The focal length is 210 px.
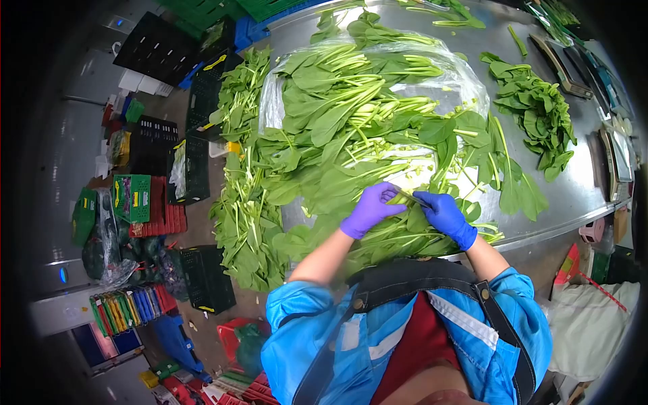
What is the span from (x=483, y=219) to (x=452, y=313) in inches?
16.38

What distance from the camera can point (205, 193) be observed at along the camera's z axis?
5.224 ft

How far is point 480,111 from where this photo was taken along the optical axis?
1.428ft

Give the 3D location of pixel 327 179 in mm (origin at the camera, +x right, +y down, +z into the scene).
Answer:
(-16, -93, 519)

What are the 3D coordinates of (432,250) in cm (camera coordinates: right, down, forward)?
(25.2, 8.7, 48.3)

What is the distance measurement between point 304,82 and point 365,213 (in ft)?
1.329

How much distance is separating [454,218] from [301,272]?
31.5 centimetres

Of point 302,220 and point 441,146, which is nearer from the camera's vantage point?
point 441,146

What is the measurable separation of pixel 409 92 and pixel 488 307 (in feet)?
1.896

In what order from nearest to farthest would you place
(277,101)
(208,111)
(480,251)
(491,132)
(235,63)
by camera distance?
(480,251) → (491,132) → (277,101) → (235,63) → (208,111)

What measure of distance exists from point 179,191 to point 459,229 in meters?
2.030

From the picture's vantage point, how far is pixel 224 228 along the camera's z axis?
2.833 feet

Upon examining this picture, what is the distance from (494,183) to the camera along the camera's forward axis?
17.83 inches

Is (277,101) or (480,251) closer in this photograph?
(480,251)

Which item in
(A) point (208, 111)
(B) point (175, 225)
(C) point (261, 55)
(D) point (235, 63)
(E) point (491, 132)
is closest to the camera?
(E) point (491, 132)

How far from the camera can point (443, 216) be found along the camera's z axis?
0.360m

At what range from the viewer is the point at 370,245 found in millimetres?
493

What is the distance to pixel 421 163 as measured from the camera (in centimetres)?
51.1

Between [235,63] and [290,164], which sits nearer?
[290,164]

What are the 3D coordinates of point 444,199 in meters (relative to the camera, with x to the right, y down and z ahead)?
(0.219, -0.032, 0.366)

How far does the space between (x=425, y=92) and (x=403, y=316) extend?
1.948 ft

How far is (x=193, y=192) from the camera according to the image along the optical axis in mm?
1470

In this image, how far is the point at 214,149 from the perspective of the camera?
1312 millimetres
